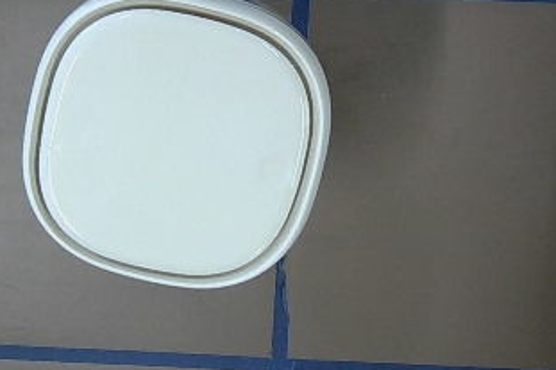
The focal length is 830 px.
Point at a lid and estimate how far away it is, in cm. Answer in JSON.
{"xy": [174, 149], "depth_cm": 35.8}
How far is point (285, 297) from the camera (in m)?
0.520
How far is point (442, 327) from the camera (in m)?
0.522
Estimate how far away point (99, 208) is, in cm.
36.4
